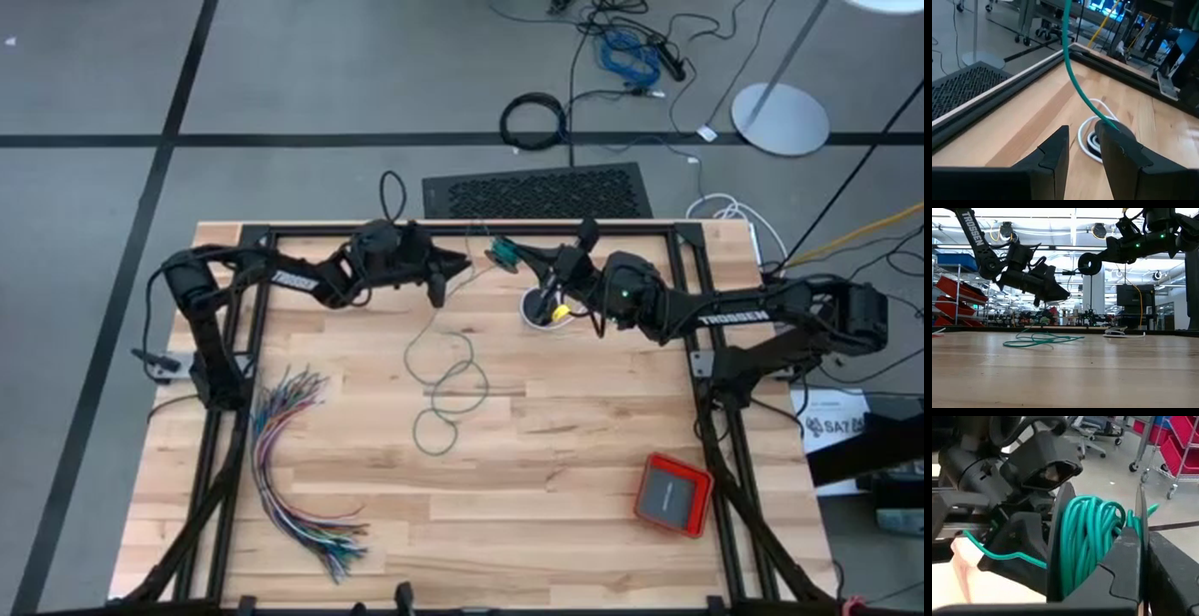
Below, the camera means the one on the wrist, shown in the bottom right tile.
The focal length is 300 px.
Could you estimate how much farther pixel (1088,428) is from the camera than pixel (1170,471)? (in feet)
About 2.0 feet

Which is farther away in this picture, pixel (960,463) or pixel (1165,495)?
Pixel (1165,495)

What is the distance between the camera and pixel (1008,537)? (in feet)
About 0.8 feet

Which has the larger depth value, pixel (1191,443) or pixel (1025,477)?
Pixel (1191,443)

